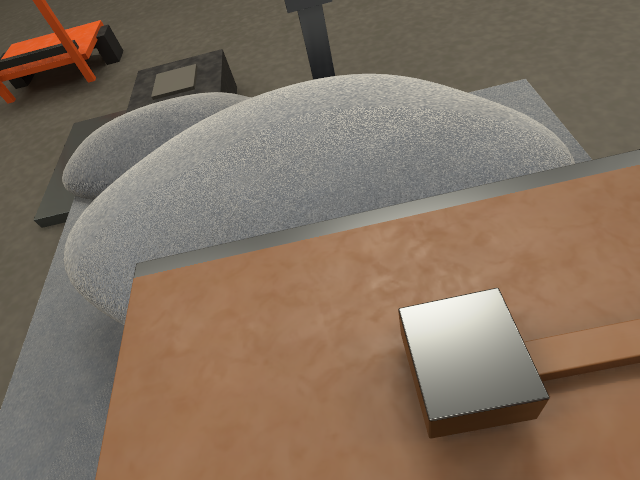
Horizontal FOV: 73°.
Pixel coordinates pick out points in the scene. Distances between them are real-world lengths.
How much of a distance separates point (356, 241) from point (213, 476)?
321mm

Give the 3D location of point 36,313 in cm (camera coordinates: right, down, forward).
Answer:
(-97.3, 25.2, 148.2)

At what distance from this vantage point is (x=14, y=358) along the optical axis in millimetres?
1657

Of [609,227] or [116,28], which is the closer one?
[609,227]

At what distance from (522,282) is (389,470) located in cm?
25.6

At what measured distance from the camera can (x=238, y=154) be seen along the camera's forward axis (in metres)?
1.122

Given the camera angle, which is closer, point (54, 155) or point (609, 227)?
point (609, 227)

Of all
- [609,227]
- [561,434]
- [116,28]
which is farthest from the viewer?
[116,28]

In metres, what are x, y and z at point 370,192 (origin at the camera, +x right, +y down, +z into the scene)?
(0.108, -0.101, 0.922)

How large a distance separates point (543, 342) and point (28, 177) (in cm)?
276.3

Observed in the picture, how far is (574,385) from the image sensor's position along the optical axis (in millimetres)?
422

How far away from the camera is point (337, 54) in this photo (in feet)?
8.520

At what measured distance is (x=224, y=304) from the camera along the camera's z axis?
0.564 m

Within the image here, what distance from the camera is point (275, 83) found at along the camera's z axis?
2.530 meters

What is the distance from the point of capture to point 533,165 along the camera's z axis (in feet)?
3.017

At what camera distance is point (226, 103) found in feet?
5.786

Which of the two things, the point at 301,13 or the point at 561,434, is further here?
the point at 301,13

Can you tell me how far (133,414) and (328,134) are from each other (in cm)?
76.5

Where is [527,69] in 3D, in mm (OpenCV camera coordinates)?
(1031, -847, 2145)

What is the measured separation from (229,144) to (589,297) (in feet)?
3.064

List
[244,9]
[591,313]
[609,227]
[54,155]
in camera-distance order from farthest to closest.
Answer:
[244,9] → [54,155] → [609,227] → [591,313]

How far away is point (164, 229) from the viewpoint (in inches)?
41.49

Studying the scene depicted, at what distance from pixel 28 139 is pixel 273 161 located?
240.1 cm
